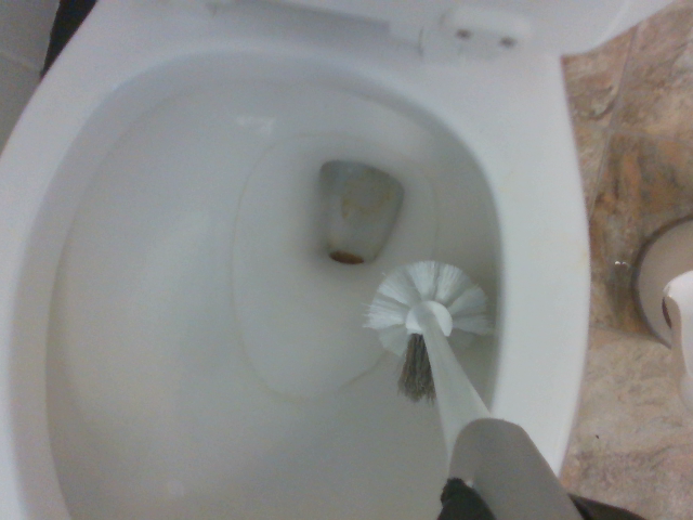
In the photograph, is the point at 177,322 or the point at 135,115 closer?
the point at 135,115

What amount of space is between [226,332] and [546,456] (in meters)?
0.291

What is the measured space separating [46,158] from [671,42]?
616 millimetres

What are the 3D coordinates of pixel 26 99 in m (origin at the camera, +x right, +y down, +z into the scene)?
(-0.338, -0.162, 0.695)

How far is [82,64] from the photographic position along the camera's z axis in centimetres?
37.4

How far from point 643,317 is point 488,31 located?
0.491 m

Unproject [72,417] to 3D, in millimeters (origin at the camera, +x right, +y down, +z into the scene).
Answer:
(-183, 108, 438)

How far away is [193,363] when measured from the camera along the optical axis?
516mm

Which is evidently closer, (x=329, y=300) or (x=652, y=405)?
(x=329, y=300)

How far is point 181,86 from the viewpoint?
0.387 meters

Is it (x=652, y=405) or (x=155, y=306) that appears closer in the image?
(x=155, y=306)

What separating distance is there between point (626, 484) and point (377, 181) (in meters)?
0.406

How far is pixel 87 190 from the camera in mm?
408

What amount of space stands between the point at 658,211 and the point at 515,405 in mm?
436

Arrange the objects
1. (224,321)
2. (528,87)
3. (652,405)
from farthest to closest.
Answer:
(652,405) → (224,321) → (528,87)

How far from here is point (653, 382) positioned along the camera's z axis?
26.79 inches

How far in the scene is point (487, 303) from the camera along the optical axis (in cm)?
37.4

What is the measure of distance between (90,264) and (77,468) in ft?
0.440

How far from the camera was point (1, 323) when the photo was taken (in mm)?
387

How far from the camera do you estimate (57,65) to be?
1.237 feet

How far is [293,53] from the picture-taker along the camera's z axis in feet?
1.169

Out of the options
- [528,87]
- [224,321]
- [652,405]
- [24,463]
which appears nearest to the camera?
[528,87]

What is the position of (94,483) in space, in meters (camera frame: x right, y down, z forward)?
(-0.170, 0.154, 0.444)
